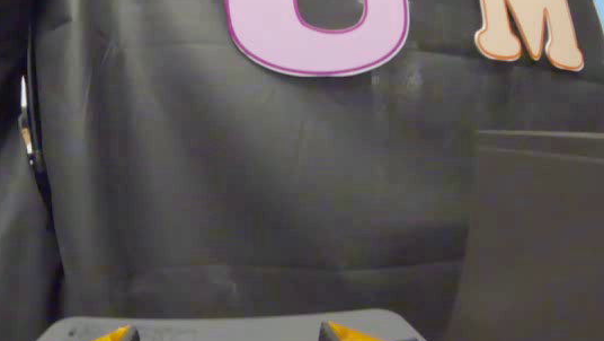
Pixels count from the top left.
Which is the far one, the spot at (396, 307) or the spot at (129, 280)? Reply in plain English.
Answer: I think the spot at (396, 307).
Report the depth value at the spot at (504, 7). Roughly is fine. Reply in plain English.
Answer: 50 centimeters or so.
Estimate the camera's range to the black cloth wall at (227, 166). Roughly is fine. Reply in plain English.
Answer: The camera is 48 centimeters from the black cloth wall at (227, 166).
